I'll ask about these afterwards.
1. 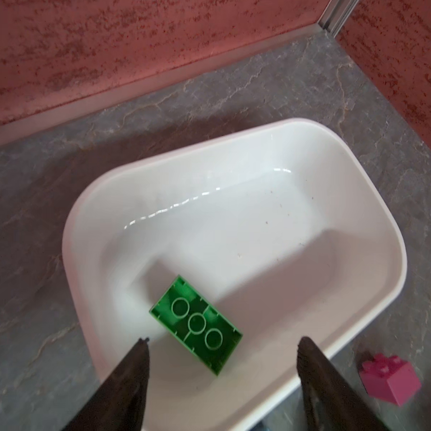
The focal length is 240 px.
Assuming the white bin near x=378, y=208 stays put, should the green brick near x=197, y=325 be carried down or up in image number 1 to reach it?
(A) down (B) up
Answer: (B)
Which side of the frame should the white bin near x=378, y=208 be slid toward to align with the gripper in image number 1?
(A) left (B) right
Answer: (A)
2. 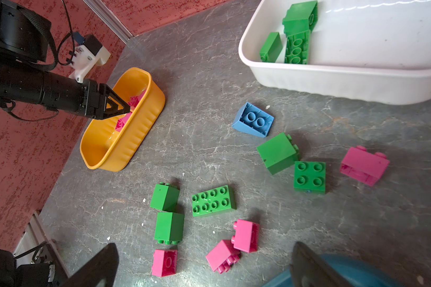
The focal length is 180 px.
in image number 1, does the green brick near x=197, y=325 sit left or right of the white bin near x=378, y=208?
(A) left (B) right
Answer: (A)
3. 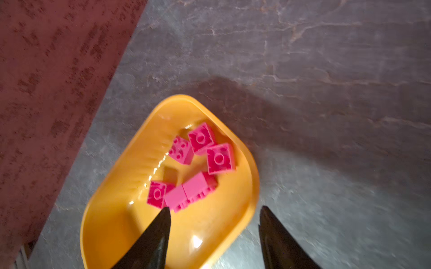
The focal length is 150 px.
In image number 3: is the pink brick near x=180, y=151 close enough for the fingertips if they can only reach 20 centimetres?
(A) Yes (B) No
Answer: (A)
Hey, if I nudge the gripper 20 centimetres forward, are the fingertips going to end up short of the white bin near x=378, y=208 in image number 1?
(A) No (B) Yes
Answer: (A)
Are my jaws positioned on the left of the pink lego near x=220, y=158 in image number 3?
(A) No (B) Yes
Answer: (B)
